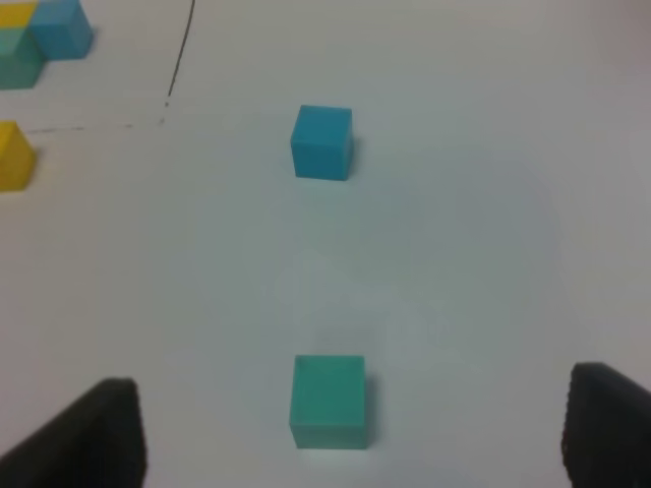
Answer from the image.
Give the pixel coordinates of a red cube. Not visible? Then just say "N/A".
N/A

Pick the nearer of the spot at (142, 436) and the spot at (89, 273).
the spot at (142, 436)

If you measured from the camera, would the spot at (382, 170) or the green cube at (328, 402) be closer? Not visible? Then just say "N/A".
the green cube at (328, 402)

